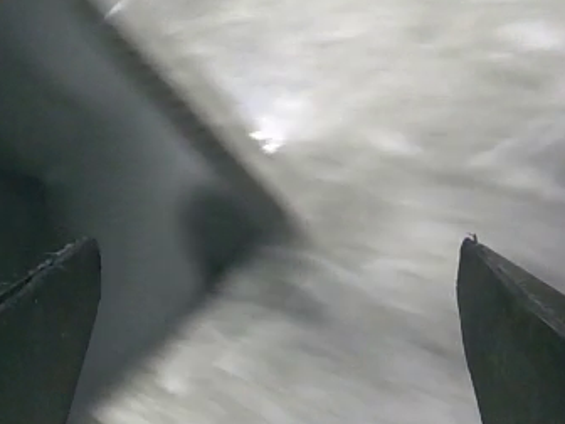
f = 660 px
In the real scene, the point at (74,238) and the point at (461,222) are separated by 108 millimeters, point to point.
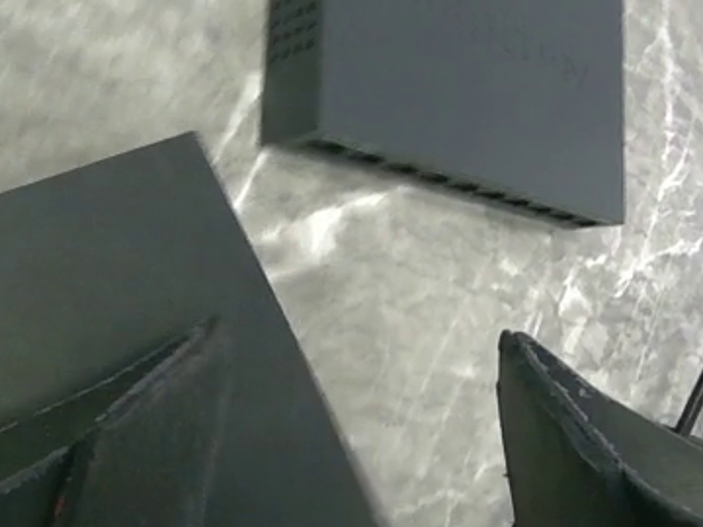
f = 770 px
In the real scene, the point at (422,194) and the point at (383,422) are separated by 75 millimeters, point to point.
